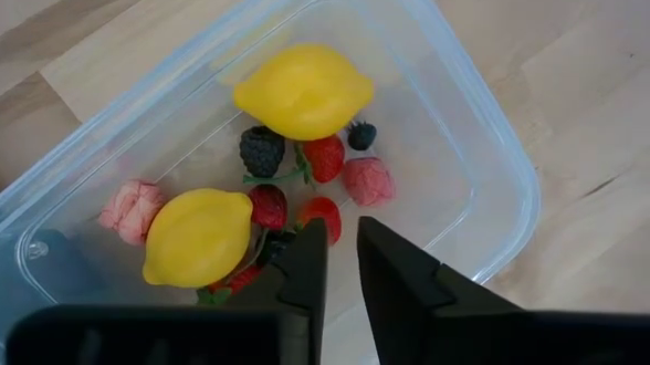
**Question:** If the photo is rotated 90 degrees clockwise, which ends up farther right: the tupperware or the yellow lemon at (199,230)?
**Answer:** The tupperware

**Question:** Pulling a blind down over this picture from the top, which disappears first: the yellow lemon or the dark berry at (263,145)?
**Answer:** The dark berry

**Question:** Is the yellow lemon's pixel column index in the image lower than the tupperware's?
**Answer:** Yes

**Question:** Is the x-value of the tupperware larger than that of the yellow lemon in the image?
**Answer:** Yes

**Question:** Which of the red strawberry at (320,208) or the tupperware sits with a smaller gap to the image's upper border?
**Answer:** The tupperware

